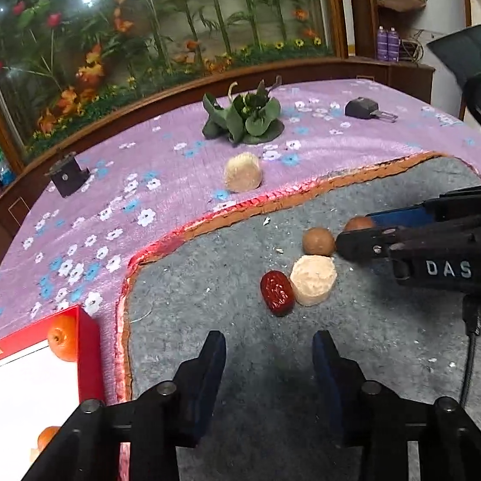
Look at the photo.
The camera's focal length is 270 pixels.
Would the red date near 278,293 go between two walls 0.031 metres apart? -> yes
The red date near 278,293 length? In metres, please. -> 0.028
